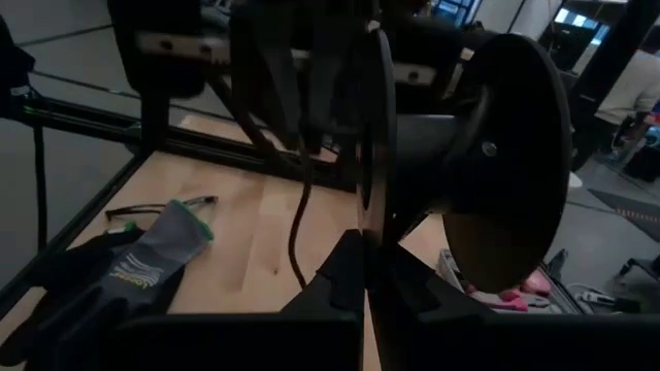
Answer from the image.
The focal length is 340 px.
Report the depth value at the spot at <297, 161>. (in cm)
67.3 centimeters

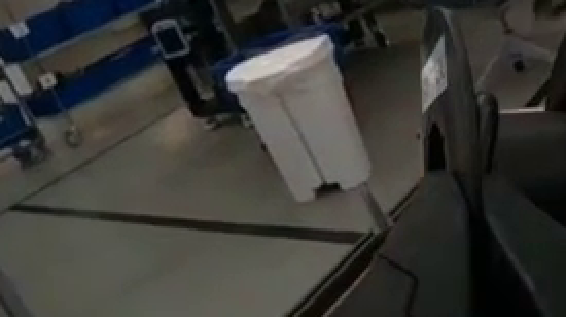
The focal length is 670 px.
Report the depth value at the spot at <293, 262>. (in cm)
247.5 centimeters

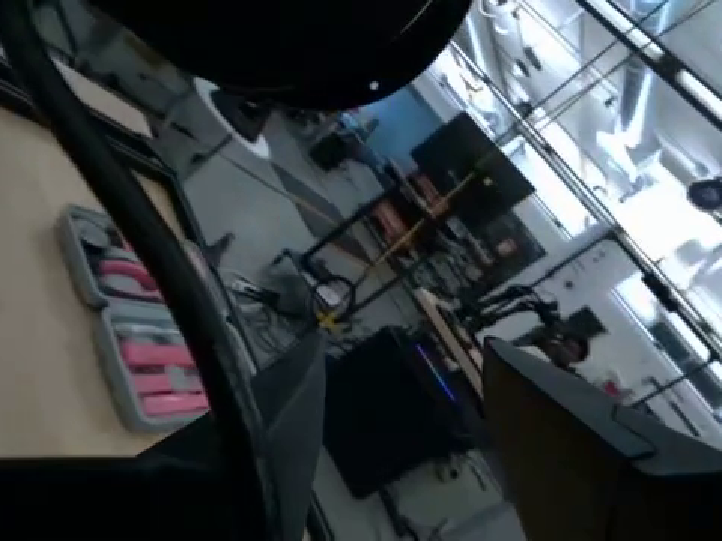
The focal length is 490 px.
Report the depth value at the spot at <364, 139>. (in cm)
525.2 centimeters

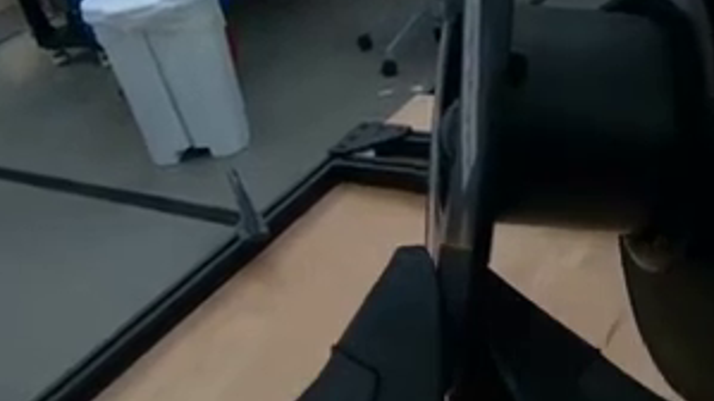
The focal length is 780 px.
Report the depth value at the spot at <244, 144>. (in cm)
277.2 centimeters

